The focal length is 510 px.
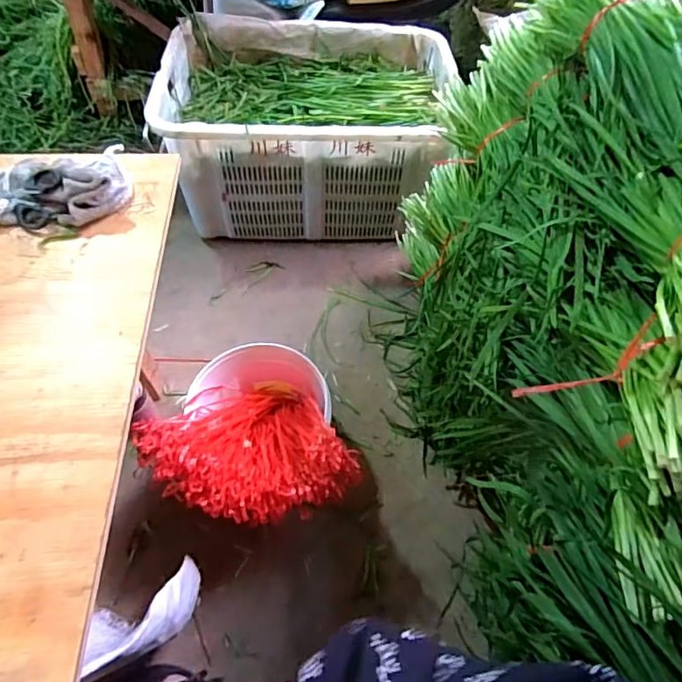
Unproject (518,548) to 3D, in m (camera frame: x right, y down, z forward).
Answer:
(0.208, 0.238, 0.614)

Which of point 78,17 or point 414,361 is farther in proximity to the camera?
point 78,17

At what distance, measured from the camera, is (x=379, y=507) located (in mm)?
974

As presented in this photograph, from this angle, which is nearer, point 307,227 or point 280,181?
point 280,181

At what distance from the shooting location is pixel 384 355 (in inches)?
45.17

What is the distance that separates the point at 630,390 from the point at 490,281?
0.303 m

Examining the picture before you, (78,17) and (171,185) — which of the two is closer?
(171,185)

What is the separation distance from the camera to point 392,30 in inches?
51.50

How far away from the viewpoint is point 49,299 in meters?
0.560

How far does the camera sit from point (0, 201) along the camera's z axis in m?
0.620

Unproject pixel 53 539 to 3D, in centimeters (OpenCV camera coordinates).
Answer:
(-22.6, 15.4, 43.1)

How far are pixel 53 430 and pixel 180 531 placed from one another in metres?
0.508

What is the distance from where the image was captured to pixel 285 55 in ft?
4.268

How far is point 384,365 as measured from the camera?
1.136 meters

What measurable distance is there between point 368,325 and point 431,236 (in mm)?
324

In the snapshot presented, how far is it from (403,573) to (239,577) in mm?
274

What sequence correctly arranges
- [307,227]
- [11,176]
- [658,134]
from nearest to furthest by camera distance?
[658,134], [11,176], [307,227]

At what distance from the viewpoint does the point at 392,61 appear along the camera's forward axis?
1.324m

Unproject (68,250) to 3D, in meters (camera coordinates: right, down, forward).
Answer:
(-0.317, -0.108, 0.599)

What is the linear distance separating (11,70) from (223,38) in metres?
0.814

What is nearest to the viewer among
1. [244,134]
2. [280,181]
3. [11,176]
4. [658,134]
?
[658,134]

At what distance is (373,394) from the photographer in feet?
3.602

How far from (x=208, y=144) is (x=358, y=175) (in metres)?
0.337
